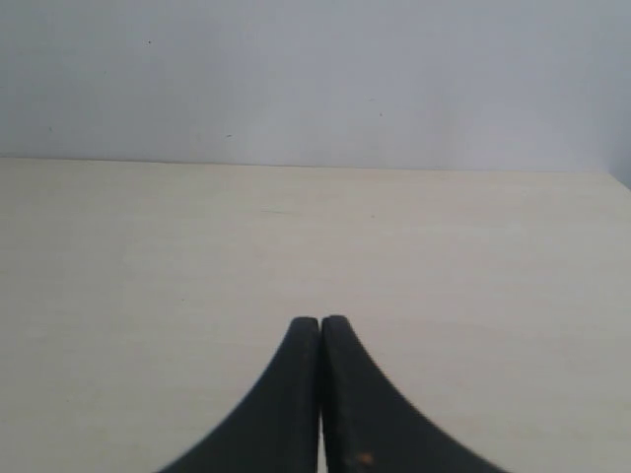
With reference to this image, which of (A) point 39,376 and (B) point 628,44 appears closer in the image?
(A) point 39,376

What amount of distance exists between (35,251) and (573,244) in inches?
22.09

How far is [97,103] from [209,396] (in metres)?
0.462

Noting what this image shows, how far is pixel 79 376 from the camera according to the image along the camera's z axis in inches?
14.05

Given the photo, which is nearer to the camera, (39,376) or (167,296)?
(39,376)

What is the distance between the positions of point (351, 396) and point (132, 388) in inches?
12.33

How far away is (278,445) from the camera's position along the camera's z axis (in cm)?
6.7

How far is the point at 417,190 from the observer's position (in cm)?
63.9

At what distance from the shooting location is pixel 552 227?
0.563m

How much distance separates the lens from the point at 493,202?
2.018 feet

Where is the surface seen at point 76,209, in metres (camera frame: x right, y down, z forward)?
(-0.276, -0.010, 0.570)

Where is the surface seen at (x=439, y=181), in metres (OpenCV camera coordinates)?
(0.171, -0.050, 0.665)

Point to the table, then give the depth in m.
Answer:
[296, 236], 0.533 m

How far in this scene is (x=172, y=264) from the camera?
481mm

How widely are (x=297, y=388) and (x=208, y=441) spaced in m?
0.020

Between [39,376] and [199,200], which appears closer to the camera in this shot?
[39,376]

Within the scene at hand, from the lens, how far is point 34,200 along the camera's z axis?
585 mm

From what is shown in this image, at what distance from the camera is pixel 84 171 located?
0.659m
